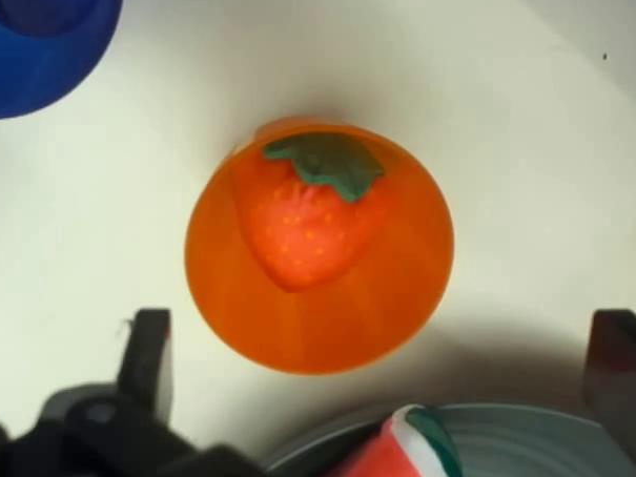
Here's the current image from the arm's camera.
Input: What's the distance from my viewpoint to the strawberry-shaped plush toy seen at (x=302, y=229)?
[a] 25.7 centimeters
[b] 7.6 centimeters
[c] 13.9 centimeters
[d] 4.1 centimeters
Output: [a]
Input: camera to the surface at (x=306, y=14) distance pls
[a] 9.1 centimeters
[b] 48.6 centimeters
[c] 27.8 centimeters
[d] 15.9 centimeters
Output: [c]
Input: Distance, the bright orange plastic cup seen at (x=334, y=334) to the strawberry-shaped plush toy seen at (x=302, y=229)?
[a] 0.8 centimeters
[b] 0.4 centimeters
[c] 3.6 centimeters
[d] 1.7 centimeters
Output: [c]
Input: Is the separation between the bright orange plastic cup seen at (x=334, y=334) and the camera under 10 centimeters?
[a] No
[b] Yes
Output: [a]
